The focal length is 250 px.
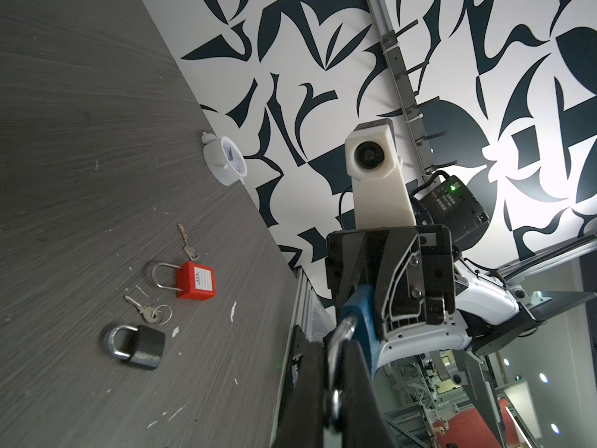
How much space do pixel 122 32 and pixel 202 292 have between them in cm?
41.0

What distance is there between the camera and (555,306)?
0.57 meters

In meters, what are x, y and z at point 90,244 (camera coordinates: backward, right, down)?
(-0.261, -0.191, 0.017)

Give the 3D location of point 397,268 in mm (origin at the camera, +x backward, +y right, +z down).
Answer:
(-146, 60, 25)

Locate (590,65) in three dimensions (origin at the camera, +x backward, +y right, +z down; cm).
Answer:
(-50.4, 70.2, -35.8)

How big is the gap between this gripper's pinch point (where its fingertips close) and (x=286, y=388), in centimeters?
42.2

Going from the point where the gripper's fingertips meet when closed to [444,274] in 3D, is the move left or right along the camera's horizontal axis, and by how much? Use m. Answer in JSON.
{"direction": "right", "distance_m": 0.096}

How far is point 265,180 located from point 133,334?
48.4 cm

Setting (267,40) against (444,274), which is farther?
(267,40)

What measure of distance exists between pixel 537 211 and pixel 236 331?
0.83m

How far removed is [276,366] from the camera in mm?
464

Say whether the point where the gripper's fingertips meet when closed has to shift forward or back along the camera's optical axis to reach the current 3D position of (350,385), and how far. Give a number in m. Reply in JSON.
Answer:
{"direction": "back", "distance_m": 0.025}

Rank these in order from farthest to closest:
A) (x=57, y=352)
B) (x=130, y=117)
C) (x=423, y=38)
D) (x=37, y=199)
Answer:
1. (x=423, y=38)
2. (x=130, y=117)
3. (x=37, y=199)
4. (x=57, y=352)

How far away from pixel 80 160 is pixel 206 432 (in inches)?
11.78

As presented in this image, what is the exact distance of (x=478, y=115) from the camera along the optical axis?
0.57 m

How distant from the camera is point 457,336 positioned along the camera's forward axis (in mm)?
409

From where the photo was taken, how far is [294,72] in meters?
0.59

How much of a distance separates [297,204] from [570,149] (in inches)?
29.28

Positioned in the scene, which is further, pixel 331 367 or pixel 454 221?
pixel 454 221

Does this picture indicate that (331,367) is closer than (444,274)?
Yes

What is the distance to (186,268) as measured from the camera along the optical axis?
335 millimetres

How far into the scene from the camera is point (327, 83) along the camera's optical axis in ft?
1.95

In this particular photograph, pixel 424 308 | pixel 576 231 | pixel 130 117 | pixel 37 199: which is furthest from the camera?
pixel 576 231

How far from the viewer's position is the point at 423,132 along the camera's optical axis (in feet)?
1.90

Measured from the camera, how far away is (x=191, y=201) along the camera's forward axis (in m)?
0.42

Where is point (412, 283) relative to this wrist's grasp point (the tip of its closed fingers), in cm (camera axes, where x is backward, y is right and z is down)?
(-7.4, 6.9, -0.8)

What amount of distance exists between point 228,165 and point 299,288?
367 millimetres
